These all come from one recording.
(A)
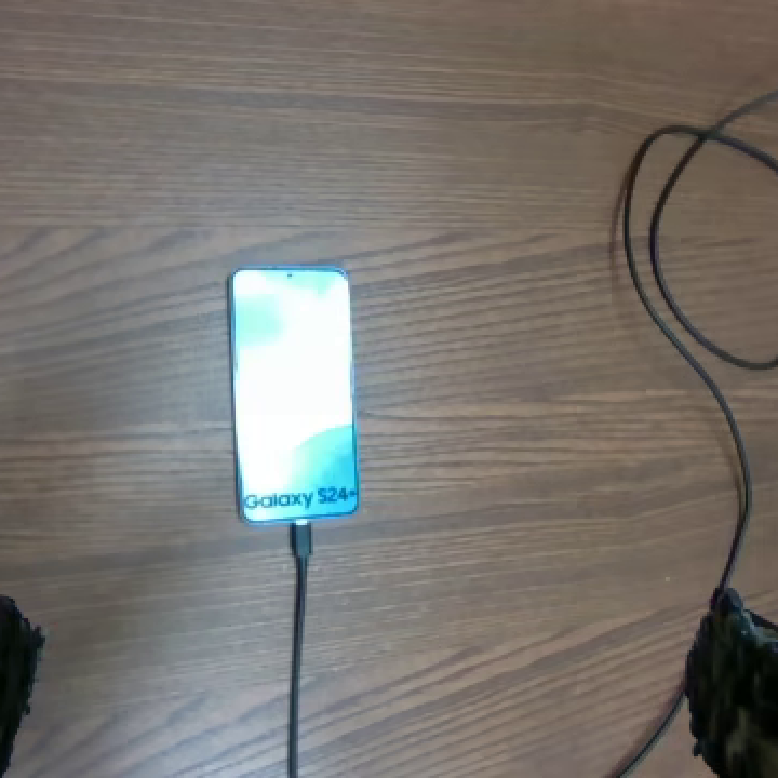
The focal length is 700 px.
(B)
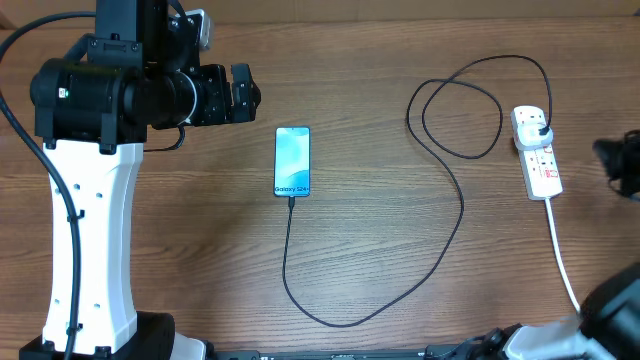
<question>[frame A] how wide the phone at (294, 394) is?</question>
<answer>approximately 7.9 centimeters</answer>
